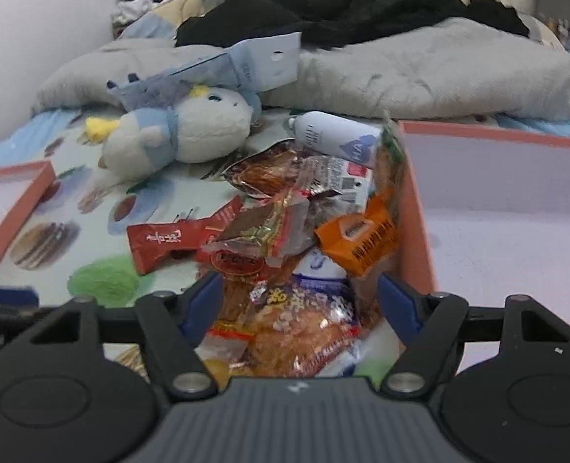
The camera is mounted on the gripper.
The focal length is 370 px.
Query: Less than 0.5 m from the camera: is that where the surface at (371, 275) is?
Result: Yes
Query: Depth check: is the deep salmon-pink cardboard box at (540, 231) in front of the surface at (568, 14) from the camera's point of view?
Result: Yes
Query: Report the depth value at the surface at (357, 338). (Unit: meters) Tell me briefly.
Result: Maybe 0.29 m.
